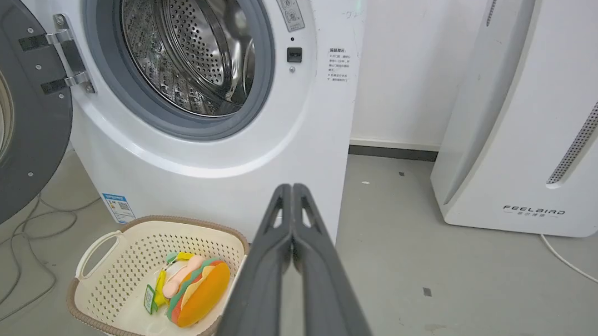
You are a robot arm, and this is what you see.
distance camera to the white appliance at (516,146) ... 23.0 inches
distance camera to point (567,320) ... 21.7 inches
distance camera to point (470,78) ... 26.4 inches
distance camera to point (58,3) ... 16.9 inches
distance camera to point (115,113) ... 21.0 inches
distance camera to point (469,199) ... 27.5 inches
